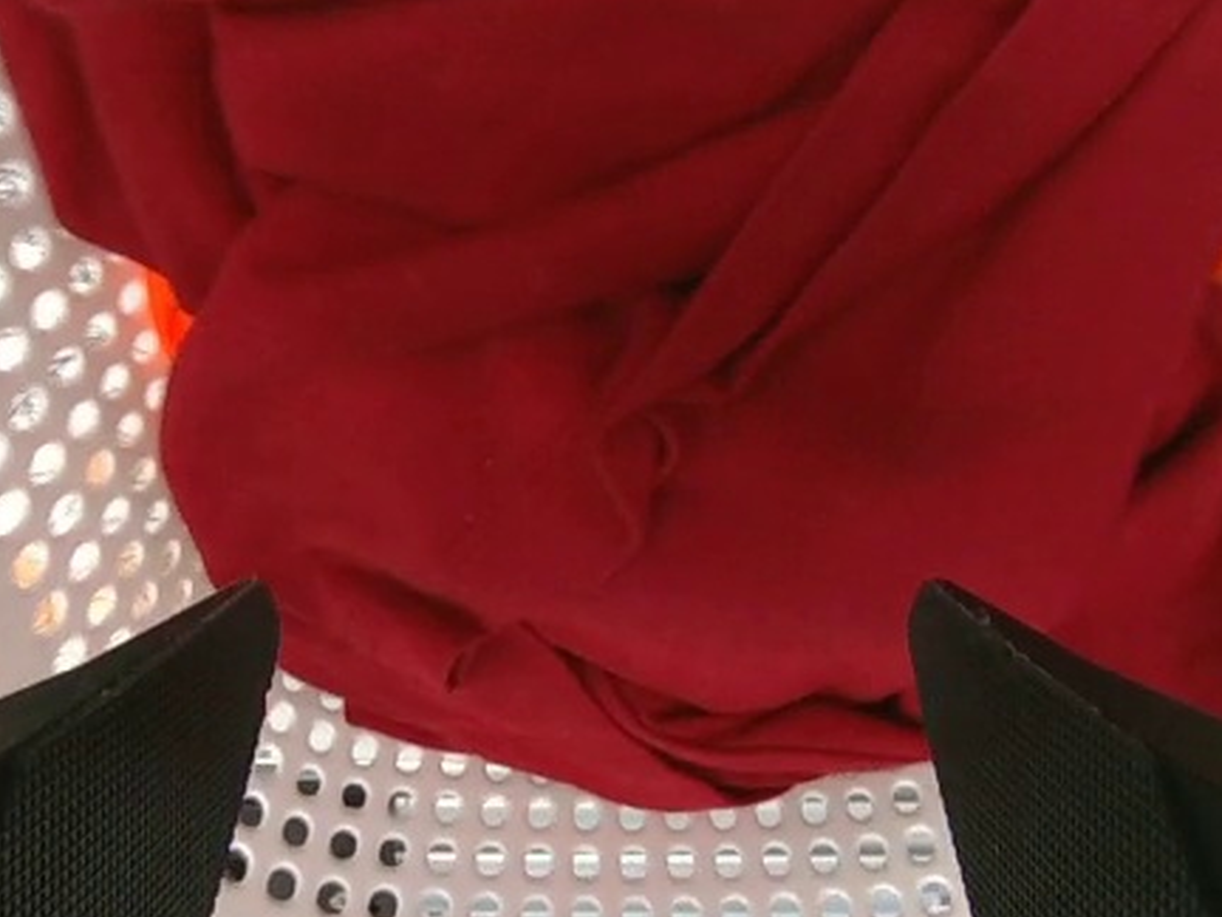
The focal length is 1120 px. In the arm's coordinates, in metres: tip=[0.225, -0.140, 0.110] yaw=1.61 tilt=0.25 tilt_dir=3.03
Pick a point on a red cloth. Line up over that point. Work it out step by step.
Red cloth: at (685, 188)
Spot straight below the gripper: (584, 439)
Gap right in the image: about 0.016 m
Gap up in the image: about 0.039 m
Image right, in the arm's axes = (cos(yaw), sin(yaw)) = (cos(1.61), sin(1.61)) = (-0.039, 0.999)
Image up, in the arm's axes = (-sin(yaw), cos(yaw)) = (-0.999, -0.039)
Move = gap right * image right + gap up * image up = 0.016 * (-0.039, 0.999) + 0.039 * (-0.999, -0.039) = (-0.040, 0.014) m
Target = tip + move = (0.225, -0.140) + (-0.040, 0.014) = (0.185, -0.126) m
Distance to move = sqrt((-0.040)^2 + 0.014^2) = 0.042 m
Lined up before moving (within 0.02 m)? 0.042 >= 0.02, so no
